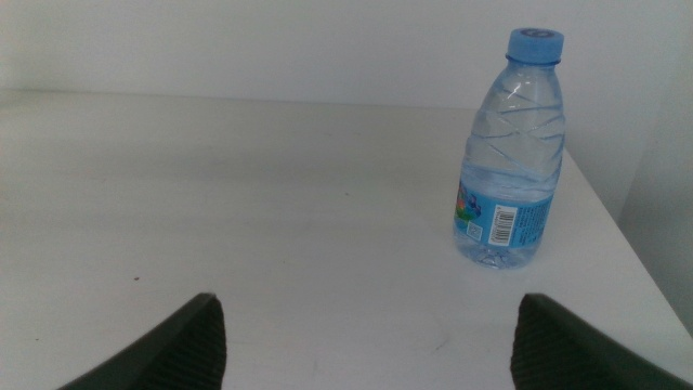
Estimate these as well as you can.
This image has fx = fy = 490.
1. How far are you from the bottle? Measure from the fingertips. Measure in meters. Just the number.
0.232
2. Which horizontal and vertical shift centers the end effector on the blue cap? Measure in meters. Just the number. Use signs: + is right and down.
(+0.104, -0.053)
3. Estimate how much forward motion is left before the fingertips draw even with the blue cap. Measure in meters. Just the number.
0.202
